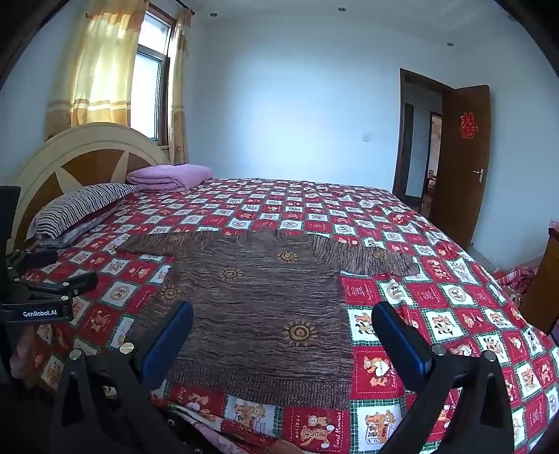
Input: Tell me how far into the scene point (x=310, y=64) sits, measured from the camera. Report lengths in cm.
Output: 183.1 cm
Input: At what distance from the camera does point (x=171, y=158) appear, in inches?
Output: 68.4 in
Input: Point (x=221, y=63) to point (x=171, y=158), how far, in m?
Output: 1.366 m
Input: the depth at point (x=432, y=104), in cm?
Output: 294.9 cm
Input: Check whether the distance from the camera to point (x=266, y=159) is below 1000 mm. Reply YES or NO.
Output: NO
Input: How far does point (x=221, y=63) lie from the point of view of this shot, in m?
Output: 1.835 m
